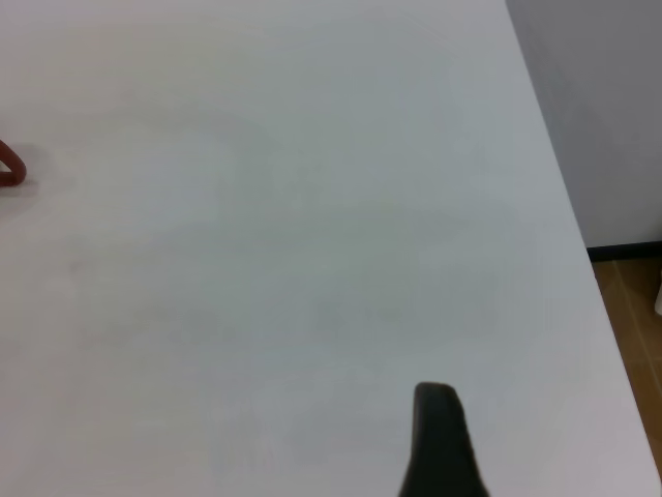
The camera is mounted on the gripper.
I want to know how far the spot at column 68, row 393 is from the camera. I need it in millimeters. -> Its depth is about 432 millimeters.
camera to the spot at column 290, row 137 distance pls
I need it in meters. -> 0.549 meters from the camera.
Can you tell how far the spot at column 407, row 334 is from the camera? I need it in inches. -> It's about 18.1 inches away.
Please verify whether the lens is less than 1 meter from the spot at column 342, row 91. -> yes
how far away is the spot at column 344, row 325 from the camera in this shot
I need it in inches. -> 18.2 inches, roughly.
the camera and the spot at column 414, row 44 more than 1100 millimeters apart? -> no
